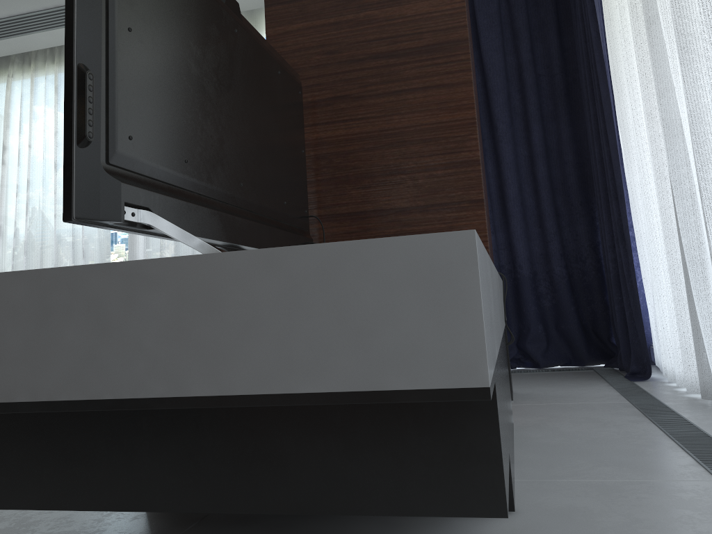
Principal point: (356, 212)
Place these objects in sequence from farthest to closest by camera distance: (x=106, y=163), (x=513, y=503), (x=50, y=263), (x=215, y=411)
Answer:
(x=50, y=263), (x=513, y=503), (x=106, y=163), (x=215, y=411)

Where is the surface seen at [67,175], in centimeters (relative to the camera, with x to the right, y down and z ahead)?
(-48, -6, 102)

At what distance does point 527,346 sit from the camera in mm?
3608

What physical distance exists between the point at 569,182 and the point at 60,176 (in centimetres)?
366

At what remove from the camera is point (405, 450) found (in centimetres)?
90

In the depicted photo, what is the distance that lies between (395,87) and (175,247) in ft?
8.27

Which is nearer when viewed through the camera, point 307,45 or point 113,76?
point 113,76

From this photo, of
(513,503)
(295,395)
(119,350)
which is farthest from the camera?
(513,503)

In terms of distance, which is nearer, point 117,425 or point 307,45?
point 117,425

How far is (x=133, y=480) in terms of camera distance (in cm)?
100

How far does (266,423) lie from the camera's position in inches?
37.8

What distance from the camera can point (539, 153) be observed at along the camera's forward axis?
3730 mm

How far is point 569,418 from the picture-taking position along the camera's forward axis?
83.0 inches

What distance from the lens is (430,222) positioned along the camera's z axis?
2199 mm

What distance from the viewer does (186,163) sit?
1.33 m

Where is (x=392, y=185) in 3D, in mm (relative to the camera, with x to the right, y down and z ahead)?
(134, -99, 2252)

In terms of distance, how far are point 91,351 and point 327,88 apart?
65.9 inches

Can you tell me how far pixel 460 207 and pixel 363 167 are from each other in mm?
389

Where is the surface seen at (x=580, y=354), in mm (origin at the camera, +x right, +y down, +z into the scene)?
(1291, 822, 3535)

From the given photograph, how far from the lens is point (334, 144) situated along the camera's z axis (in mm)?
2328

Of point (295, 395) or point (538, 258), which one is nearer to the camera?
point (295, 395)

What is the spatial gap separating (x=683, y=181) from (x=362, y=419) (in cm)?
181

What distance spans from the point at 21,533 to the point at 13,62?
4570 millimetres
